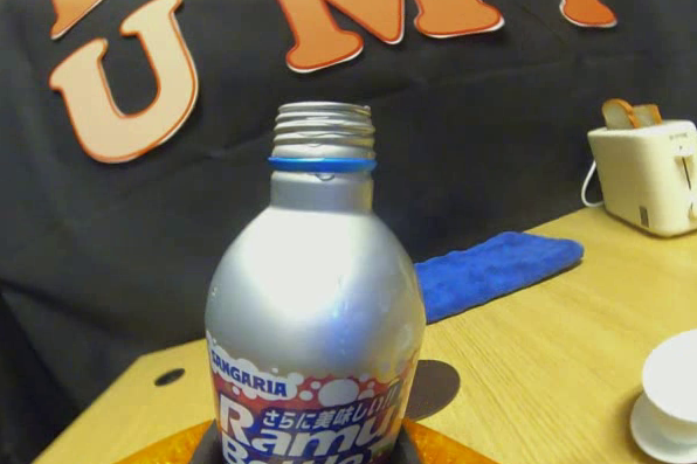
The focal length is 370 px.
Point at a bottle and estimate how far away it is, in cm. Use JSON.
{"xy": [315, 319], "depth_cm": 8.4}
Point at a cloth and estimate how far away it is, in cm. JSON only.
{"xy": [512, 261], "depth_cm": 40.9}
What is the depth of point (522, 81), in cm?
44.4
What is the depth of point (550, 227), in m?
0.502
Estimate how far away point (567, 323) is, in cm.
27.6
